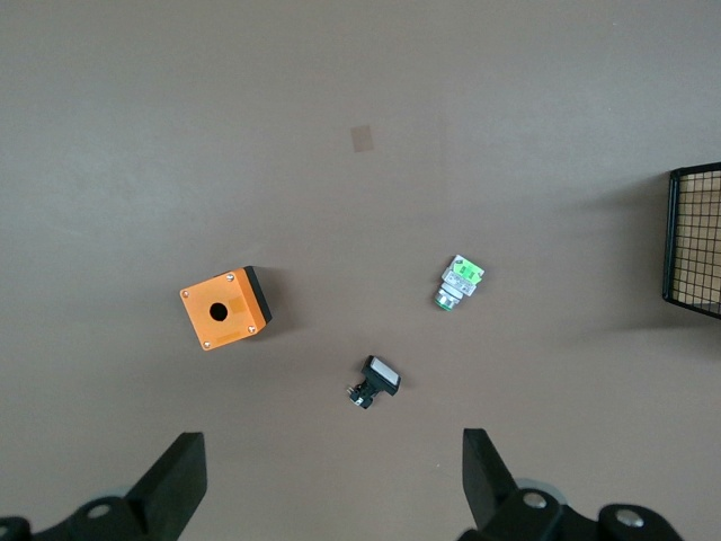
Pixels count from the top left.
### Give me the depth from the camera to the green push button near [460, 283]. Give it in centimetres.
51 cm.

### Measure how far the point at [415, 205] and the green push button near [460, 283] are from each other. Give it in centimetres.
11 cm.

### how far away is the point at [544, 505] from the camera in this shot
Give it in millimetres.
102 mm.

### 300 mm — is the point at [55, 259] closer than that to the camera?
No.

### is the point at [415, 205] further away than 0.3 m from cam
Yes.

